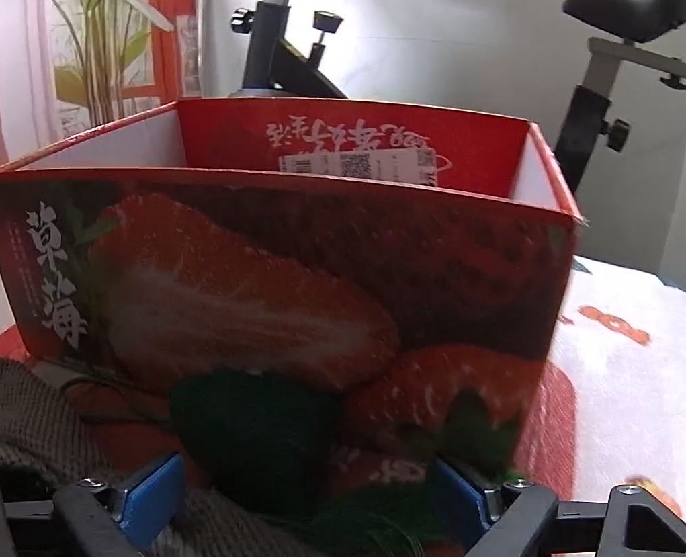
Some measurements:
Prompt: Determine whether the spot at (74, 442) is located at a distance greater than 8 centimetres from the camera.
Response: Yes

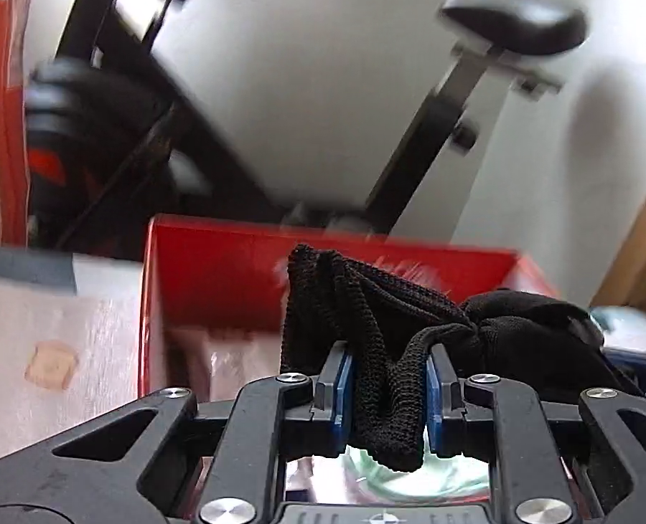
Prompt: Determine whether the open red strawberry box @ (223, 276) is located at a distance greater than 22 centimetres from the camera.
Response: Yes

